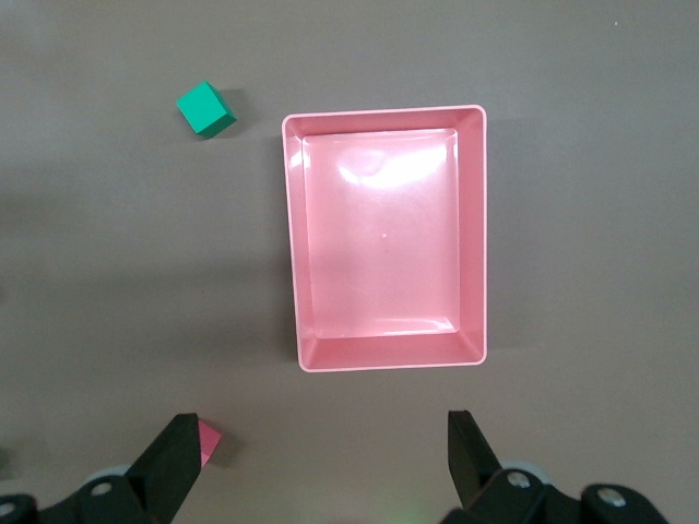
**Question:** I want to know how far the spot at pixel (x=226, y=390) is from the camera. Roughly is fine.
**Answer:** 66cm

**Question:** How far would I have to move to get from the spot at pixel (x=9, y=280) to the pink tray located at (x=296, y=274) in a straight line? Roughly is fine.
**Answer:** 46cm

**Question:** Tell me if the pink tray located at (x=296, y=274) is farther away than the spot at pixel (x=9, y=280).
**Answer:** no

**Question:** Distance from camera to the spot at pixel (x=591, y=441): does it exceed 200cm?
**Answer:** no

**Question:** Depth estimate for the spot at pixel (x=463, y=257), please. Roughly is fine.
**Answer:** 60cm

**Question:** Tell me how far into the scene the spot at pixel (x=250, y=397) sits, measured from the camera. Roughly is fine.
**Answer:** 66cm

